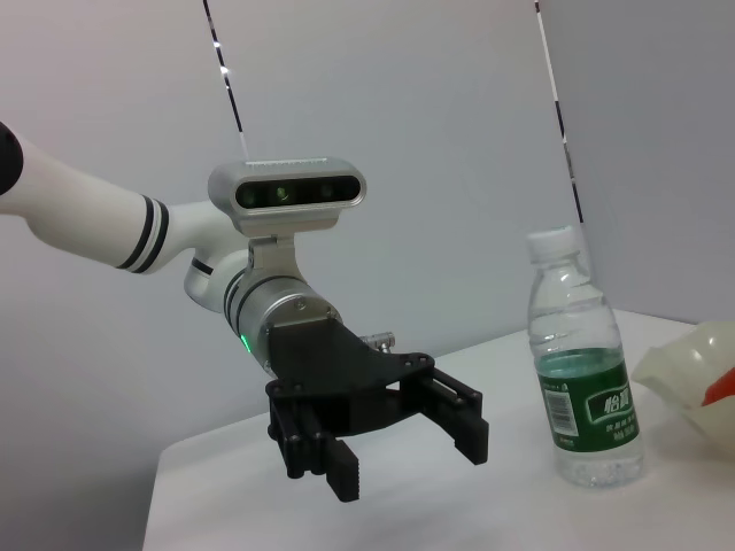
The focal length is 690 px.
Q: What's nearer the camera in this picture, the bottle at (x=585, y=367) or point (x=167, y=359)?
A) point (x=167, y=359)
B) the bottle at (x=585, y=367)
A: B) the bottle at (x=585, y=367)
Q: Please tell me the depth of point (x=593, y=212) as seen from the camera.
A) 911 mm
B) 620 mm
C) 422 mm
D) 287 mm
A: A) 911 mm
Q: Which one's further back, point (x=69, y=67) or point (x=198, y=515)?
A) point (x=69, y=67)
B) point (x=198, y=515)
A: A) point (x=69, y=67)
Q: How far from the camera would you say point (x=490, y=528) is?
A) 97 mm
B) 464 mm
C) 276 mm
D) 164 mm
A: B) 464 mm
Q: Distance of point (x=148, y=420) from the lens?
A) 7936 mm
B) 3761 mm
C) 845 mm
D) 1782 mm
A: C) 845 mm
Q: Let me know whether point (x=177, y=325) is farther from the camera than 370 mm.
A) Yes
B) No
A: A) Yes
